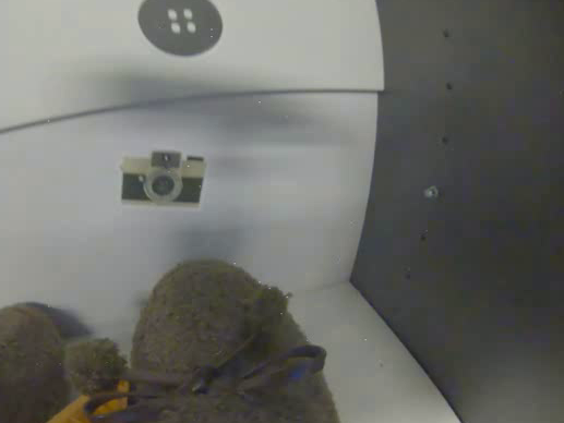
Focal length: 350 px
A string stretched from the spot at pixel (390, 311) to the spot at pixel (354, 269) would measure 5.0 centimeters.
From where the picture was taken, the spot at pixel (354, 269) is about 26.2 centimeters away.
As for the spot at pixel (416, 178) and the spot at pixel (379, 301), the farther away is the spot at pixel (379, 301).
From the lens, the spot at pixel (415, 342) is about 20.0 centimeters away.
